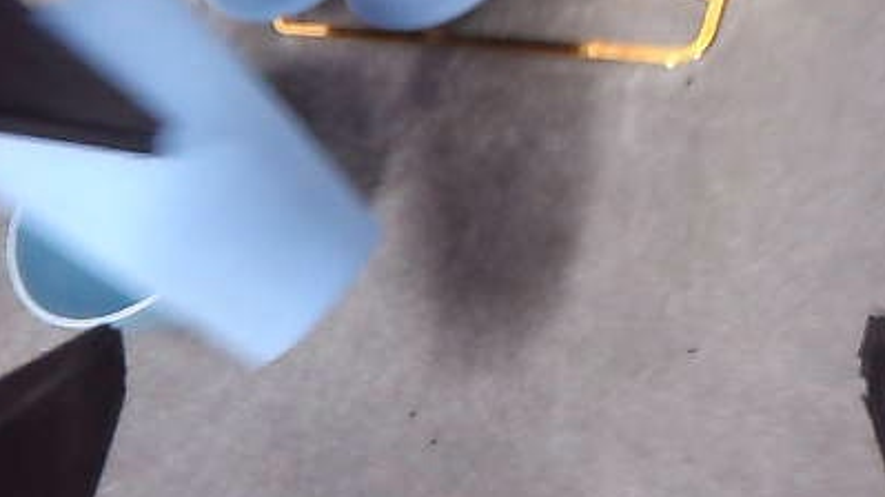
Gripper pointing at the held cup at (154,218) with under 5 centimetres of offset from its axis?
no

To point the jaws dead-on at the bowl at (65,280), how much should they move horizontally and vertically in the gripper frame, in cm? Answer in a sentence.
The in-plane displacement from the gripper axis to the bowl at (65,280) amounts to 17.8 centimetres to the left and 14.3 centimetres down.

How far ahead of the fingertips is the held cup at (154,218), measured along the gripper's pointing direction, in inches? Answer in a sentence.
In the pointing direction, the distance still to close between the jaws and the held cup at (154,218) is 4.4 inches.

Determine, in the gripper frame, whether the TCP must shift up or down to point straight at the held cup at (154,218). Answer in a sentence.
In the tool frame, the vertical direction toward the held cup at (154,218) is down.

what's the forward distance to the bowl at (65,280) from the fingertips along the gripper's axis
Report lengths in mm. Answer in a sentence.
The along-axis distance from the fingertips to the bowl at (65,280) works out to 260 millimetres.

